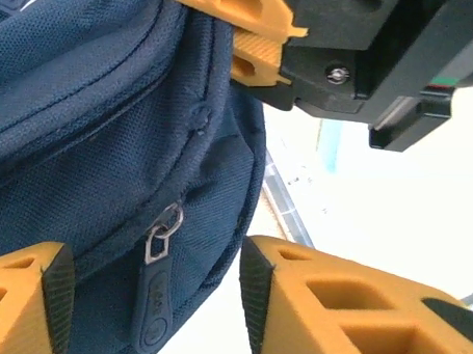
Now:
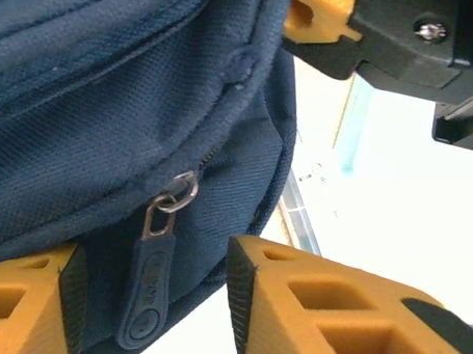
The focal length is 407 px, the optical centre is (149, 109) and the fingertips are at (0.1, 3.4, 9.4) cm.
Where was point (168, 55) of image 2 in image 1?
[146, 111]
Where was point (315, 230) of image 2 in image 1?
[308, 230]
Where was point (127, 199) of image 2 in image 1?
[128, 234]
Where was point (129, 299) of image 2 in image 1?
[140, 313]
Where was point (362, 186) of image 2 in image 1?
[345, 183]
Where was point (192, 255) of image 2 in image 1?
[188, 266]
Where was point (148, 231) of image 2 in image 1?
[149, 256]
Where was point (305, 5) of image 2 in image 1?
[247, 61]
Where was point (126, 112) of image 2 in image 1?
[118, 161]
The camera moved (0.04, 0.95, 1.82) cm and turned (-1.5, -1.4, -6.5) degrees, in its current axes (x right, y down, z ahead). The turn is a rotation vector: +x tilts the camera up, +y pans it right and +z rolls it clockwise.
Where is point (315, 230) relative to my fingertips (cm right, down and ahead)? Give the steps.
Same point in image 1: (308, 230)
Lens distortion: small
Corrected for the turn = (308, 230) rotated by (1.5, 1.4, 6.5) degrees = (304, 237)
Disparity in x = 304 − 315 = -11 px
Pixels from centre = 304 − 149 = 155 px
Depth = (focal length × move right − pixels from centre × move ahead) ÷ disparity = (407 × 0.04 − 155 × 1.82) ÷ (-11) = (16.28 − 282.1) ÷ (-11) = -265.82 ÷ (-11) = 24.2 cm
Right of the camera ≈ 10.0 cm
Down from the camera ≈ 7.3 cm
From the fingertips = (right, down, depth) − fingertips = (10.0, 7.3, 24.2) − (0.1, 3.4, 9.4) = (9.9, 3.9, 14.8) cm
Between the fingers? no
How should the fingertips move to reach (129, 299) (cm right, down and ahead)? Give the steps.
Same point in image 1: (140, 313)
Lens distortion: small
Corrected for the turn = (140, 313) rotated by (1.5, 1.4, 6.5) degrees = (128, 298)
Disparity in x = 128 − 129 = -1 px, too small to triangulate
Depth ≈ 9.2 cm
Right of the camera = (x − centre x) × depth ÷ focal length = (129 − 149) × 9.2 ÷ 407 = -0.5 cm
Down from the camera = (y − centre y) × depth ÷ focal length = (299 − 109) × 9.2 ÷ 407 = 4.3 cm
From the fingertips = (right, down, depth) − fingertips = (-0.5, 4.3, 9.2) − (0.1, 3.4, 9.4) = (-0.6, 0.9, -0.2) cm
Between the fingers? yes
